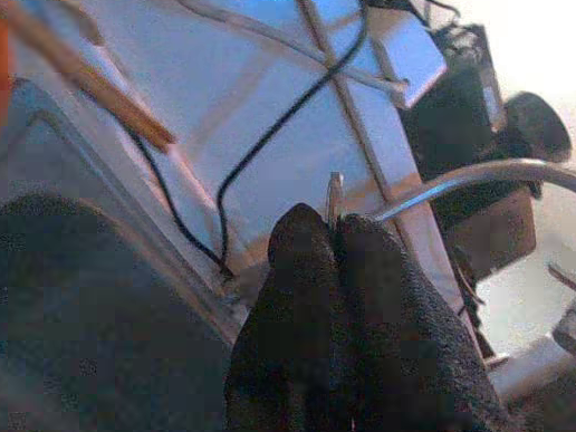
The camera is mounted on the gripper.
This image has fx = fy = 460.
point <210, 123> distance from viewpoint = 39cm
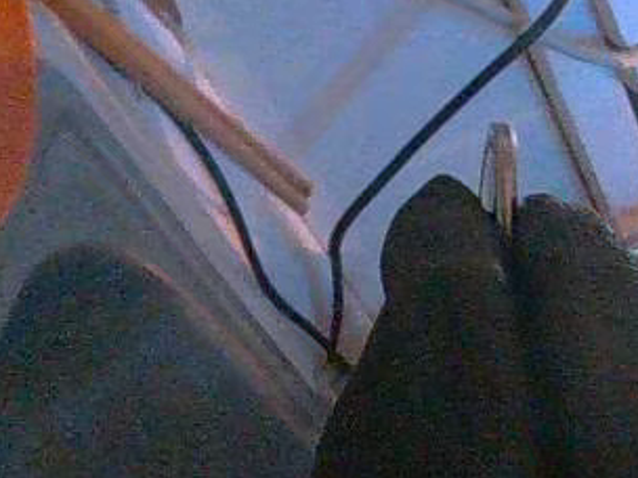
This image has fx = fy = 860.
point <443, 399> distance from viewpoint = 6cm
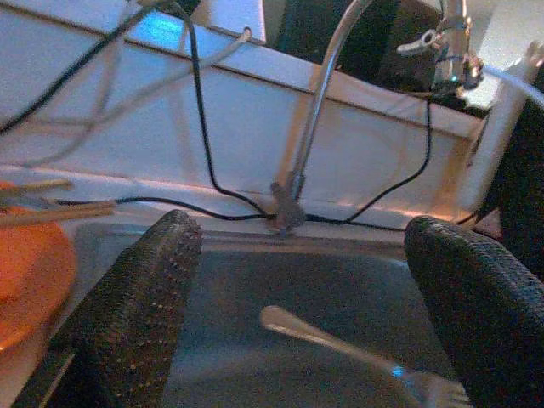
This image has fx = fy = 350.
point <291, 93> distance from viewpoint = 46cm
